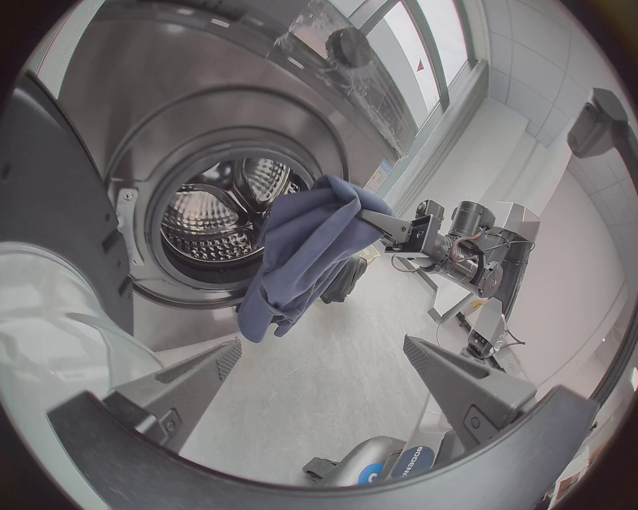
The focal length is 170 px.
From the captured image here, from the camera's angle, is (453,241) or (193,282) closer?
(453,241)

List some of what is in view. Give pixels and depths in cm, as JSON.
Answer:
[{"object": "drum", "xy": [213, 219], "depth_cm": 53.6}, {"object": "garment", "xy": [298, 251], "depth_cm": 20.4}]

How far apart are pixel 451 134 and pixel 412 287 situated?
1843mm

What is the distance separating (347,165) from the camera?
30.9 cm

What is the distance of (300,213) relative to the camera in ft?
0.697

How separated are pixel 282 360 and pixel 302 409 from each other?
0.201 meters

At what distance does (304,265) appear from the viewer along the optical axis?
0.204 m

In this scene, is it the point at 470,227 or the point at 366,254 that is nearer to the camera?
the point at 470,227

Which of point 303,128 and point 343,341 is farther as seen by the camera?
point 343,341

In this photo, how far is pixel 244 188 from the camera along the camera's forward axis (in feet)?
1.734

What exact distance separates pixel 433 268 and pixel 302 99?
0.972 feet

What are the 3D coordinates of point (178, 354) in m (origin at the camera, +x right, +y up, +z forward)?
(-0.442, -0.318, 0.407)

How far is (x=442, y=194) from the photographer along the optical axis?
1765 millimetres

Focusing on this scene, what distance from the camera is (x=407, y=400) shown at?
2.260 feet

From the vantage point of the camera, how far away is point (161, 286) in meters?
0.255

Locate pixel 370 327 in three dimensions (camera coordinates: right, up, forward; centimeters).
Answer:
(32.7, -45.7, 101.4)

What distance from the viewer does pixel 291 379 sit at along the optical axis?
1.824 ft

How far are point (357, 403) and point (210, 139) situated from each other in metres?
0.927
